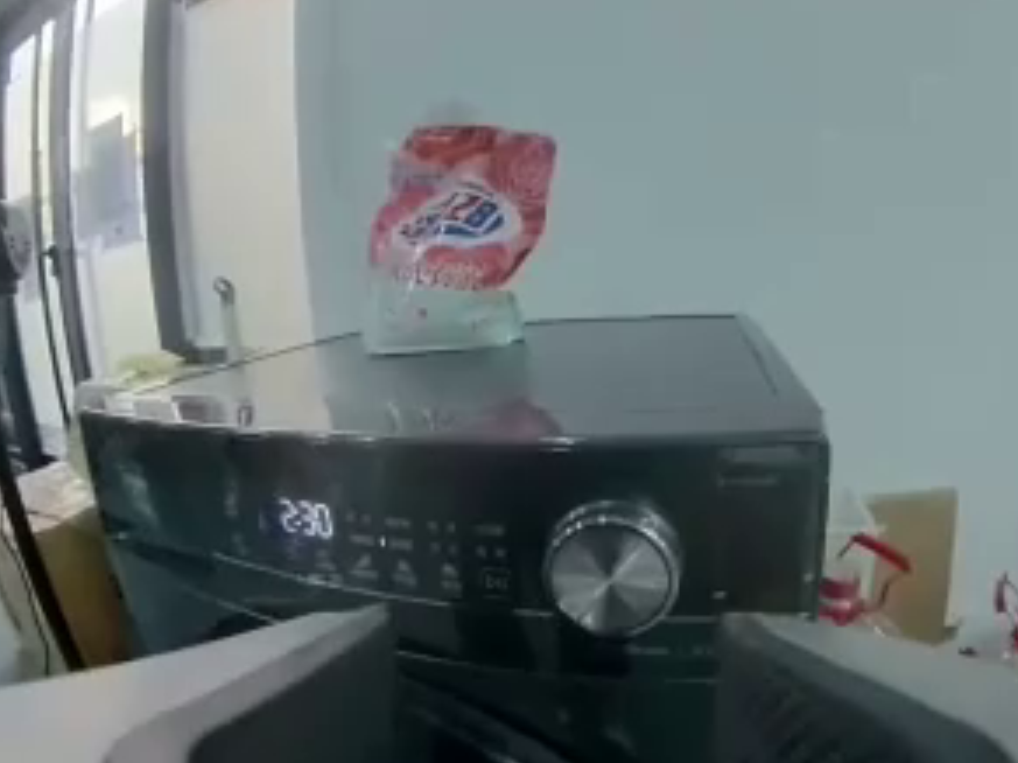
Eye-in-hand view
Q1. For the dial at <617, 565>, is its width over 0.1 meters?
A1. no

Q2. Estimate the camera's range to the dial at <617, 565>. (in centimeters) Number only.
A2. 23.7

